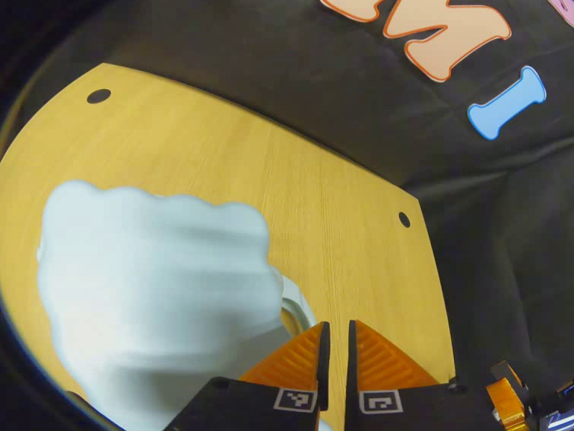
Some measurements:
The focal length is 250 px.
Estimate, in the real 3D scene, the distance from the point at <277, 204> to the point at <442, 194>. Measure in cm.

63.5

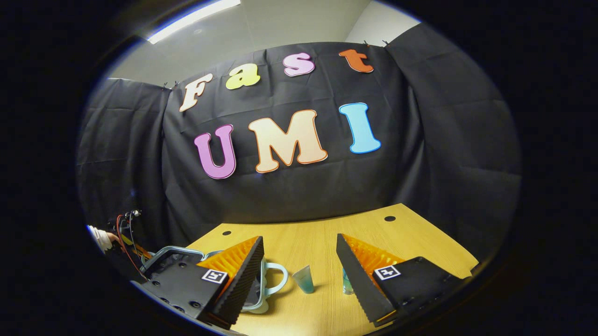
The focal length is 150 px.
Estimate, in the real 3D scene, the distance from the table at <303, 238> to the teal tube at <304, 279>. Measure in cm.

39.0

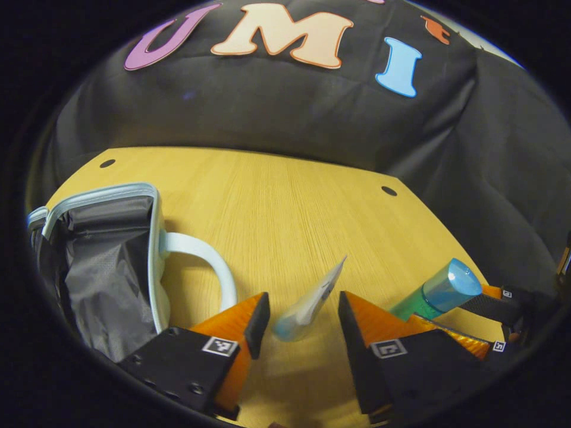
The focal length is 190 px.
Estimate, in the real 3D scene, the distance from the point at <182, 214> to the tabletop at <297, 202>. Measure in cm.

21.0

